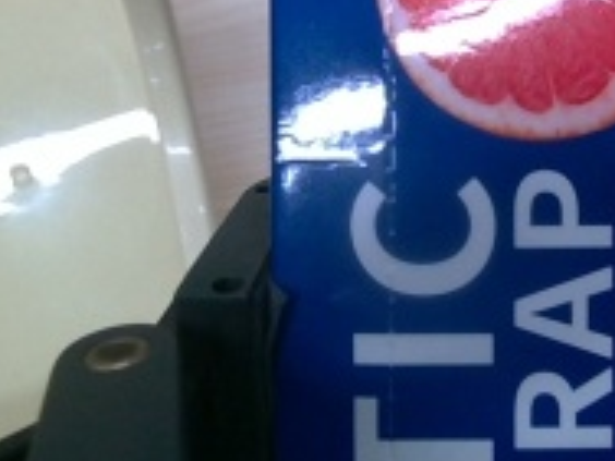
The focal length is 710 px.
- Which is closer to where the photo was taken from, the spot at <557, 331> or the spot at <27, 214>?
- The spot at <557, 331>
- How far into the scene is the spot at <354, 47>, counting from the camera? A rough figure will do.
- 3 inches
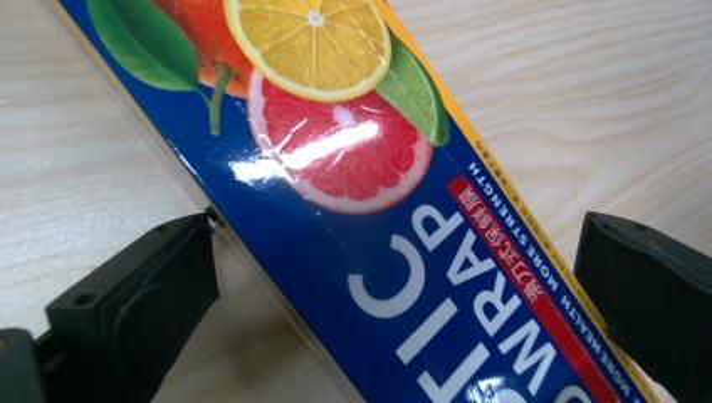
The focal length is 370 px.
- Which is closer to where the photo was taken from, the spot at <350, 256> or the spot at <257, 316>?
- The spot at <350, 256>
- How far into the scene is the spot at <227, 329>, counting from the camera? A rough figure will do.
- 4 inches
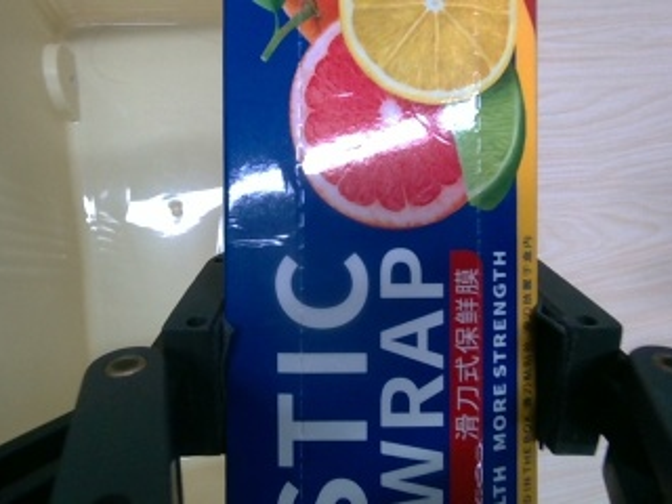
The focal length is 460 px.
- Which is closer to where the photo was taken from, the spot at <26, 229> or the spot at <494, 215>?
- The spot at <494, 215>
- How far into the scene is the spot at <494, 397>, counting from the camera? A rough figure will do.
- 3 inches
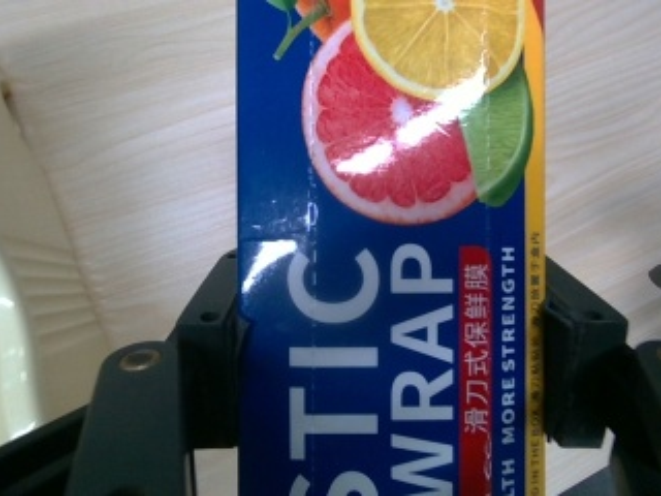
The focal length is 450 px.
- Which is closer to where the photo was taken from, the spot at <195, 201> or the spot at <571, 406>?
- The spot at <571, 406>
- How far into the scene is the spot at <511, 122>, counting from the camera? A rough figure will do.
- 3 inches
